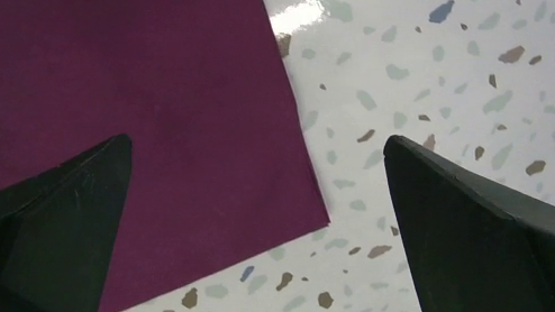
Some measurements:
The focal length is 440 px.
Euclidean distance, fingertips → the maroon cloth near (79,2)?
Answer: 5.5 inches
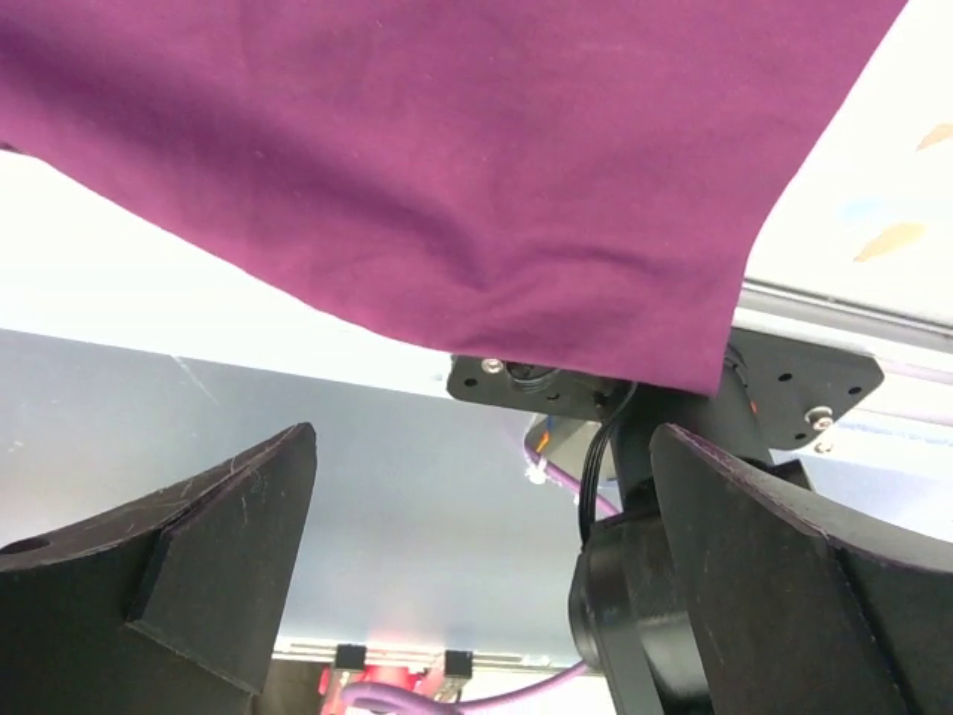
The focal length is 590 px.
Euclidean distance, fingertips → the maroon cloth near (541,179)?
Answer: 4.0 inches
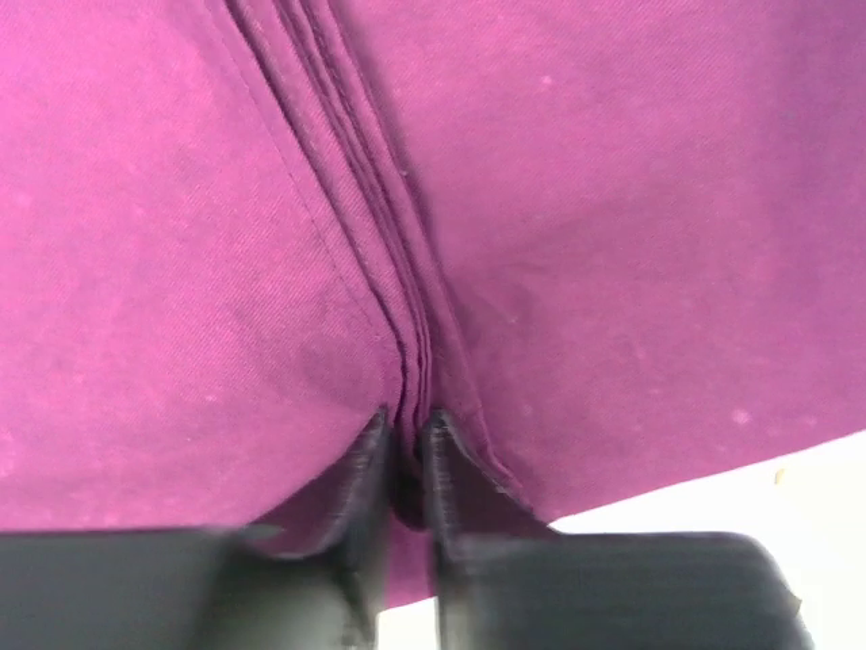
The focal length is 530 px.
Euclidean distance, fingertips → the maroon cloth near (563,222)?
Answer: 2.6 inches
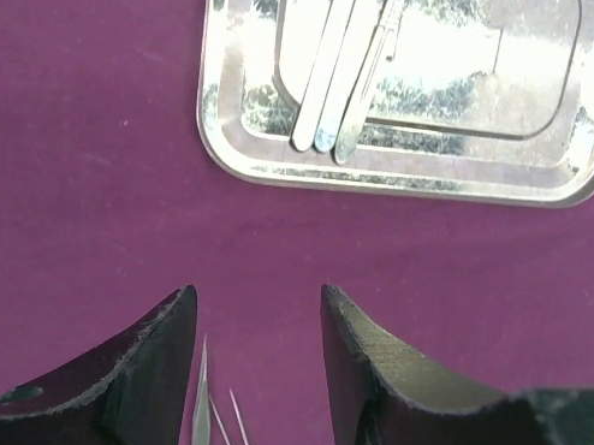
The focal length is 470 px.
Euclidean distance, fingertips → the tray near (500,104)?
Answer: 7.7 inches
